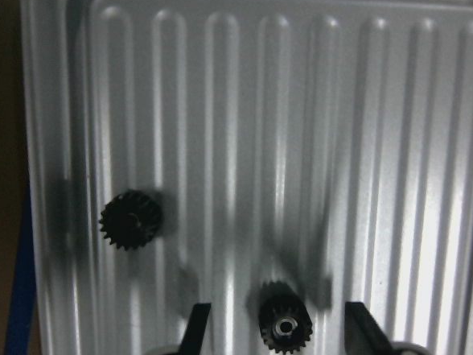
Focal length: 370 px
claw alignment to the ribbed tray at (442, 114) (cm; count right and up as positive) = 6.7, 8.8
